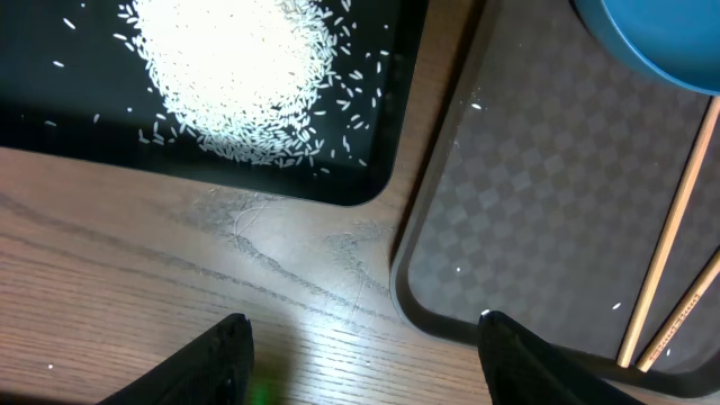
fingertip-to-black tray at pixel column 68, row 128 lateral offset	Left by 18 centimeters
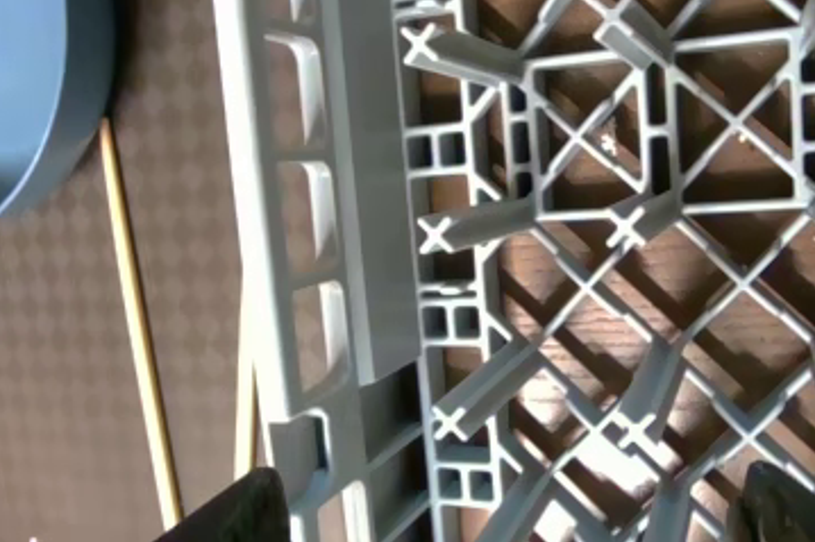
fingertip-to-rack at pixel column 734, row 196 lateral offset	Right by 8 centimeters
